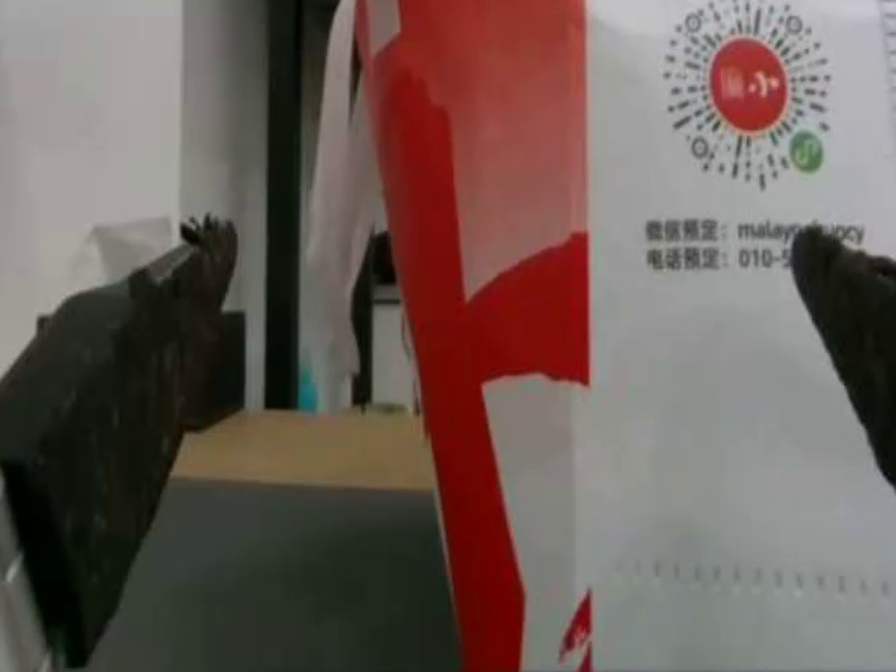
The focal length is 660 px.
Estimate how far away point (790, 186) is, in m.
0.18
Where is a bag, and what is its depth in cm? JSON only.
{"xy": [641, 31], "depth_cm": 19.1}
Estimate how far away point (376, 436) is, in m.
0.73
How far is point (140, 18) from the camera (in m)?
0.88
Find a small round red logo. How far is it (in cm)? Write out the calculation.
Pixel: (750, 79)
Edge pixels: (710, 85), (788, 85)
Apparent size = 788 - 710 = 78 px
Physical size ~ 2.1 cm
Distance from the camera = focal length * physical size / apparent size = 660 * 2.1 / 78 = 17.8 cm
